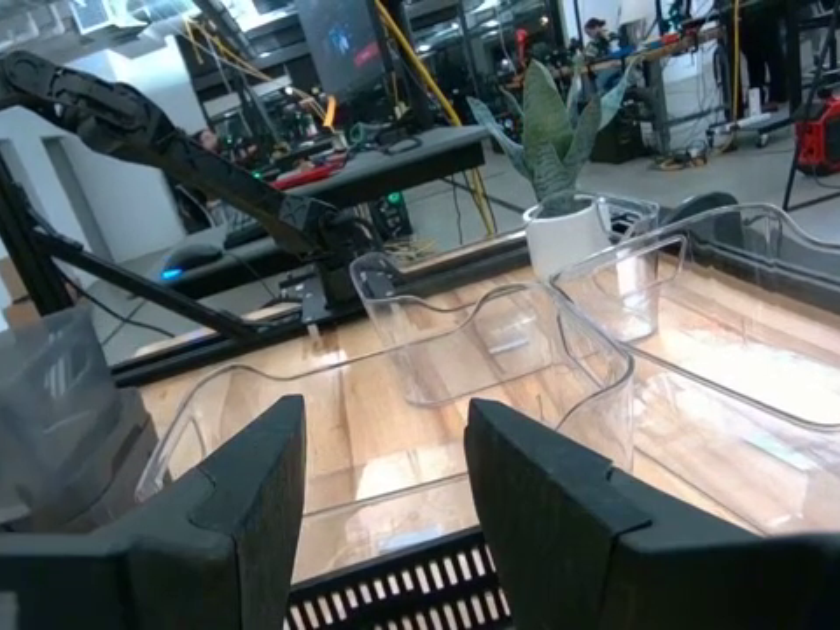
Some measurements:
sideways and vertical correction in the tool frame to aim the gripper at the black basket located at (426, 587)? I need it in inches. Right 1.2 inches / down 6.1 inches.
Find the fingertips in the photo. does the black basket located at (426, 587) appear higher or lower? Lower.
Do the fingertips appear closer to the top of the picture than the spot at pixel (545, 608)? Yes.
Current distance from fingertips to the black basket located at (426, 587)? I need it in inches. 7.5 inches.
